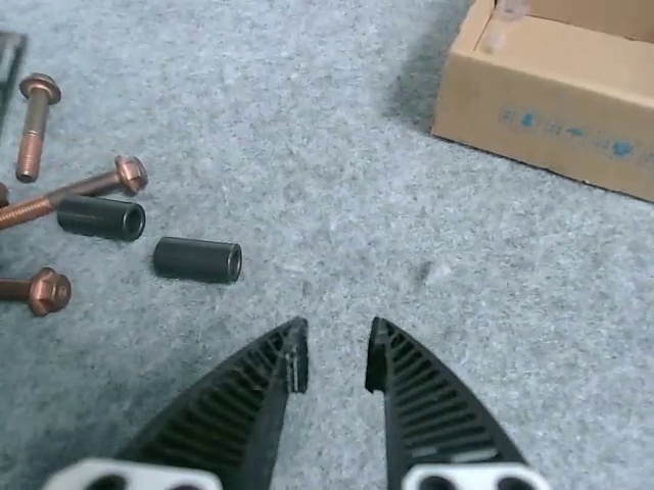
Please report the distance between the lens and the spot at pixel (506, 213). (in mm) Around 231 mm.
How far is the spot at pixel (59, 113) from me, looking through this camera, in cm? Estimated at 27.2 cm.
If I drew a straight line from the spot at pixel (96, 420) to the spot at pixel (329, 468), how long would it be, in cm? Roughly 8.8 cm in a straight line.
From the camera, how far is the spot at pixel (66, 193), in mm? The camera is 224 mm from the spot at pixel (66, 193).
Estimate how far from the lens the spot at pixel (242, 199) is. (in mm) It's roughly 235 mm from the lens.
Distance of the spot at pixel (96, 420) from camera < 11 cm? no
